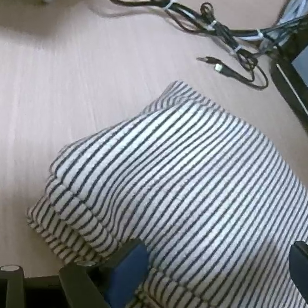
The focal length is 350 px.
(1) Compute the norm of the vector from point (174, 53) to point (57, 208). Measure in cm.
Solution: about 27.0 cm
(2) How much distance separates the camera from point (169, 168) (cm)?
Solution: about 15.8 cm
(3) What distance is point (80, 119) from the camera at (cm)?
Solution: about 24.6 cm
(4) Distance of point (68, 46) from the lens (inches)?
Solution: about 11.5 in
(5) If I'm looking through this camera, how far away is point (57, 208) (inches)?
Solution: about 6.3 in
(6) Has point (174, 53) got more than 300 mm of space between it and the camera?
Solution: yes
